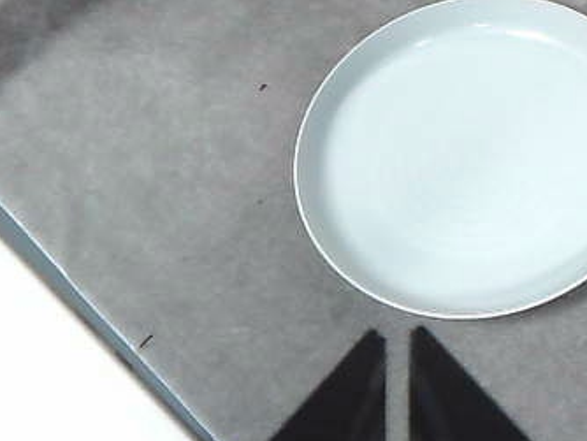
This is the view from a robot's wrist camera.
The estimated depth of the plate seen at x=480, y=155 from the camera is 0.398 meters.
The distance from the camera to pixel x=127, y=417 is 0.414 meters.
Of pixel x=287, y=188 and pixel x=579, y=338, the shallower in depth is pixel x=579, y=338.
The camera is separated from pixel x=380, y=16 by 0.464 meters.
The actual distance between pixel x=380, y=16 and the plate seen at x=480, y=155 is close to 0.120 meters.
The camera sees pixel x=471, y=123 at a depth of 0.407 meters.
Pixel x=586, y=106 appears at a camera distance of 0.386 meters.
